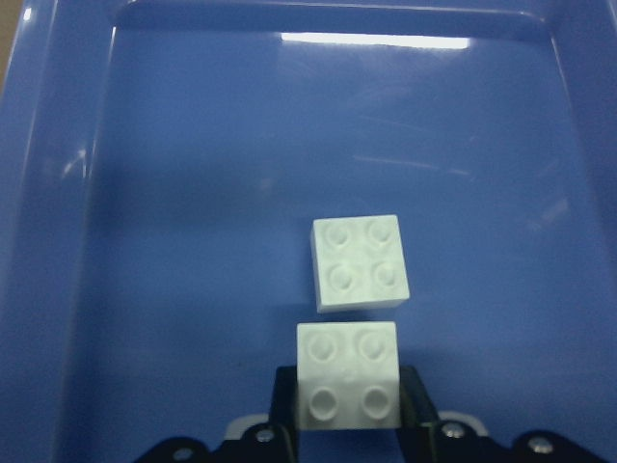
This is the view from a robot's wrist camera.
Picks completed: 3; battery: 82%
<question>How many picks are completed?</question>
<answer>3 picks</answer>
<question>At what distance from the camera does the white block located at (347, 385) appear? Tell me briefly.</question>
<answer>13.8cm or so.</answer>
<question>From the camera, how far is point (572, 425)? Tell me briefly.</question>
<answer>Maybe 16.7cm.</answer>
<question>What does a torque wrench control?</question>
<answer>How tightly a fastener is turned</answer>
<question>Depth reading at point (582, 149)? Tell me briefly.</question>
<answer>Roughly 20.6cm from the viewpoint.</answer>
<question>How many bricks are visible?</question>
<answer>Two bricks</answer>
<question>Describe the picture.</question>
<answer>A gripper holds a studded toy brick above a tray, with another similar brick lying in the tray.</answer>
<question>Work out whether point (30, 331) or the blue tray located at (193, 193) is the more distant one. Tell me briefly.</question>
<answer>It would be the blue tray located at (193, 193).</answer>
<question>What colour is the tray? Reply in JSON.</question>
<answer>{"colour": "blue"}</answer>
